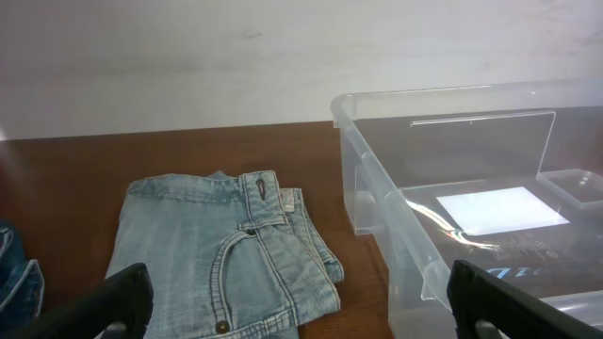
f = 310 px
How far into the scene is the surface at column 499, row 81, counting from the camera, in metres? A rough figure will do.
The depth is 0.61 m.
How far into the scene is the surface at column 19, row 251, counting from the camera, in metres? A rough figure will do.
The depth is 0.31 m.
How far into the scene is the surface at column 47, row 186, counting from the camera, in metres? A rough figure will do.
The depth is 0.45 m.
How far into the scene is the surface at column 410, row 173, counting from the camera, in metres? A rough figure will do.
The depth is 0.40 m.
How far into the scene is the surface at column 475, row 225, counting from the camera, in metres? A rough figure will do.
The depth is 0.35 m.
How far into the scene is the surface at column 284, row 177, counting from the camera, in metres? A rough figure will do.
The depth is 0.46 m.
